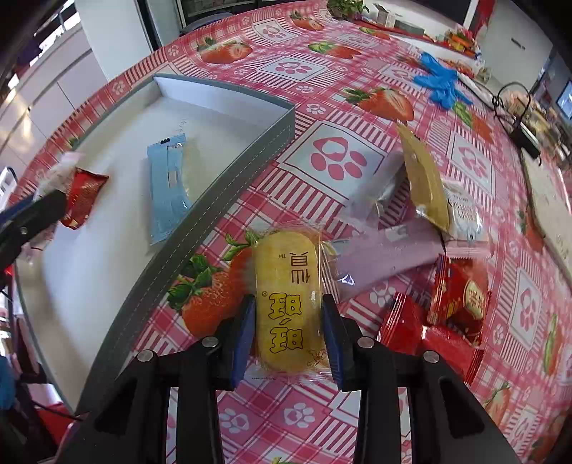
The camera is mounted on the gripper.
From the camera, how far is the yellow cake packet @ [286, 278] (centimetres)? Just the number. 11.6
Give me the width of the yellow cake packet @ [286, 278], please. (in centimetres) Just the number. 3.3
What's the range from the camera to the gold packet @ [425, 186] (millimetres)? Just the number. 125
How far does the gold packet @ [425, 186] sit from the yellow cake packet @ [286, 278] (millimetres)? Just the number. 110
